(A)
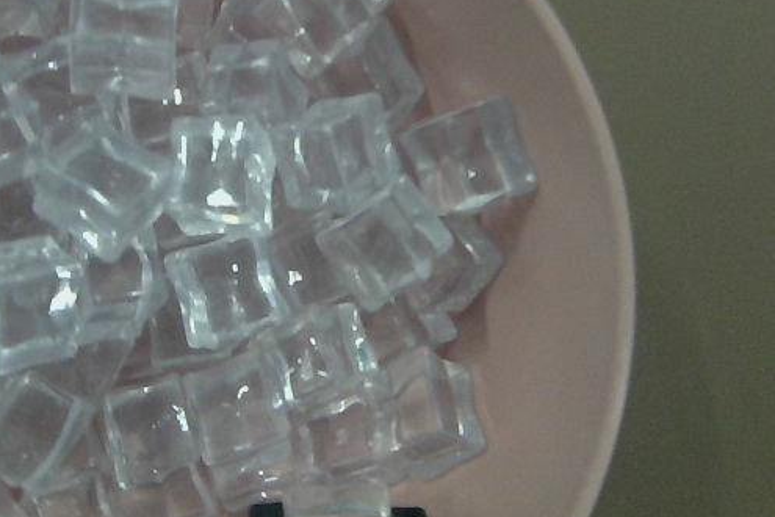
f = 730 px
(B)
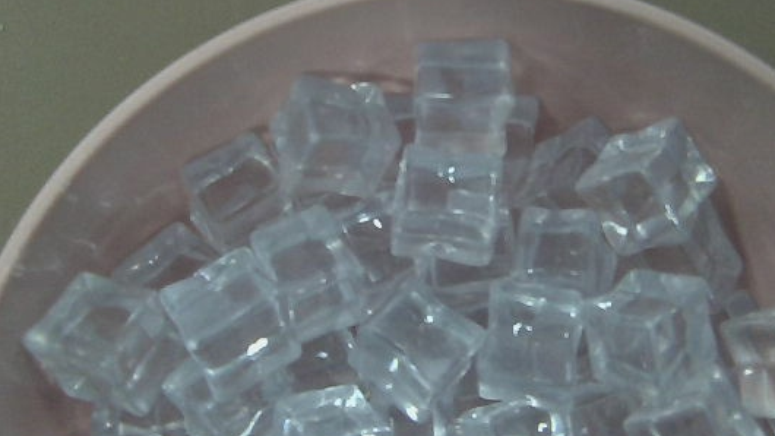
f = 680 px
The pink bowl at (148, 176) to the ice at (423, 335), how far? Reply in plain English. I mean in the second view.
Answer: Roughly 7.5 cm in a straight line.
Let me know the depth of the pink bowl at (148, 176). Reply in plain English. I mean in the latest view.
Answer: Around 15.8 cm.
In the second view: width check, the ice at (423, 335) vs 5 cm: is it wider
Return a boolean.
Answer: False
